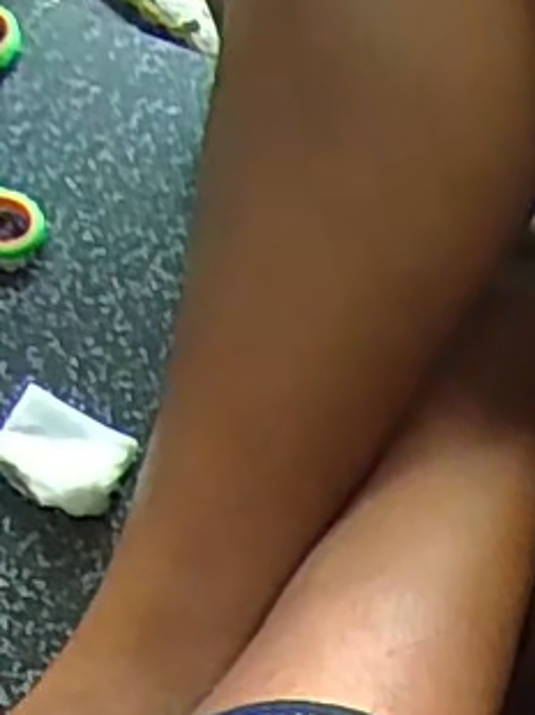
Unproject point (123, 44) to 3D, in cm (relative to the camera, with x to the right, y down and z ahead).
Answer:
(-6.4, -13.6, 60.8)

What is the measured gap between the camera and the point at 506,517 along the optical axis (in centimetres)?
44.1

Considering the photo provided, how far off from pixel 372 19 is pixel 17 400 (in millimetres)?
207

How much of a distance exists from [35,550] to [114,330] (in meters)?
0.10

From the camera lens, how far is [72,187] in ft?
1.90

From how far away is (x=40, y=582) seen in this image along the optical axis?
1.666 feet

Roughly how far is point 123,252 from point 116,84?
0.08 meters

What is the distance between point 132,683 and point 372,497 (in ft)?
0.34

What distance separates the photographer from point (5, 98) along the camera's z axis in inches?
23.55

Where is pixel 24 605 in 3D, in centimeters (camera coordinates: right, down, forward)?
(-9.5, 9.6, 50.3)

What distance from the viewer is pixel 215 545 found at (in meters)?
0.44

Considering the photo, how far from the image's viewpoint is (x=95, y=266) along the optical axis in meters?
0.57

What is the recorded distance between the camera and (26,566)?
511 mm

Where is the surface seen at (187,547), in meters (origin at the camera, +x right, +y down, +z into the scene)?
(-0.026, 0.063, 0.436)

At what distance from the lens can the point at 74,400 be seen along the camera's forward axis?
21.42 inches

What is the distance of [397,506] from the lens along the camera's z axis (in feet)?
1.45
